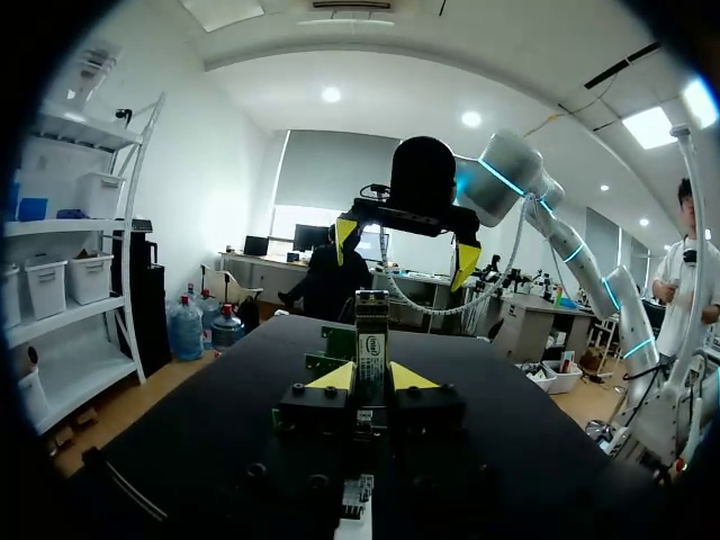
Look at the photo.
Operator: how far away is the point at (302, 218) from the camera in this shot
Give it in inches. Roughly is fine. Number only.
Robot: 120
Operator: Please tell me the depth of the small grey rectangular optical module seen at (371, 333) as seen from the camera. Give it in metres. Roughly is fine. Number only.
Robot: 0.10
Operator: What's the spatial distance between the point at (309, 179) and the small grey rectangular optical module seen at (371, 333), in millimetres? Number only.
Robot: 3271
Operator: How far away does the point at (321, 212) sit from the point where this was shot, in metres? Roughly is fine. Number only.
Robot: 3.02
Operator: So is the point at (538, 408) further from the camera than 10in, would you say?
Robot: Yes.
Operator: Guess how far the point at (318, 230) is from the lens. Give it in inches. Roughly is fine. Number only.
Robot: 109
